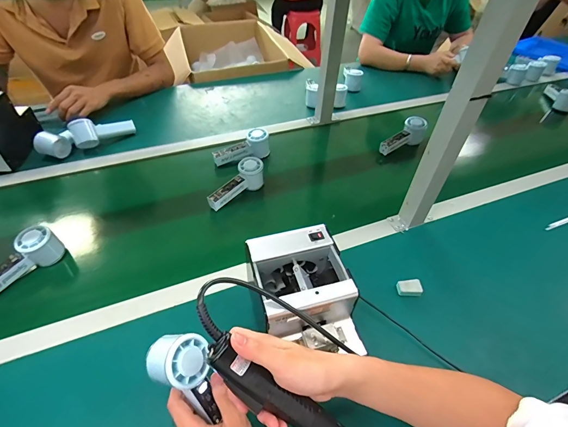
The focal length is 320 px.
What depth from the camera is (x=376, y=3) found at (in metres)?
1.214

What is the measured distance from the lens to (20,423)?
0.431 m

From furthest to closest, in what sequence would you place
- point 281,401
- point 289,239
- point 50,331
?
1. point 50,331
2. point 289,239
3. point 281,401

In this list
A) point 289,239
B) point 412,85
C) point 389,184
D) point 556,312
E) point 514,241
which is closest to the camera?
point 289,239

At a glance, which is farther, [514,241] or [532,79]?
[532,79]

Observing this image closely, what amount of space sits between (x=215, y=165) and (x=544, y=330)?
79.1 cm

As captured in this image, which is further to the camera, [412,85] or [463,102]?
[412,85]

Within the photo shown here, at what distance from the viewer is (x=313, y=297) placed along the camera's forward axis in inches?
15.97

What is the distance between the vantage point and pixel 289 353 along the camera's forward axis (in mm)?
331

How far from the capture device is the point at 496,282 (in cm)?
66.6

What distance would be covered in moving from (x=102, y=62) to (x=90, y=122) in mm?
361

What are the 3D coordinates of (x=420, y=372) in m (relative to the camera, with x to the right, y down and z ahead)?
(0.162, 0.189, 0.378)

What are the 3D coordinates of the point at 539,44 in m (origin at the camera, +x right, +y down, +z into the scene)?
(1.164, -0.766, 1.451)

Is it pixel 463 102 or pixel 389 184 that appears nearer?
pixel 463 102

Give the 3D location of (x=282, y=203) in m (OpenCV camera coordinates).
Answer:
(-0.005, -0.025, 0.829)

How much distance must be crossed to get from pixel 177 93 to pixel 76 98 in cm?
30.8

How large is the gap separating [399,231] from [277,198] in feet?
0.988

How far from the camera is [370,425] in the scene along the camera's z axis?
1.424 feet

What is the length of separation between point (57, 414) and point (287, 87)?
1038 mm

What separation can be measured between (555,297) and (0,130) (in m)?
1.243

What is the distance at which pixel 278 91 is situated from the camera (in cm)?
110.6

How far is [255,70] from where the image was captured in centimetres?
122.3

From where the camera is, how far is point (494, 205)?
0.750m
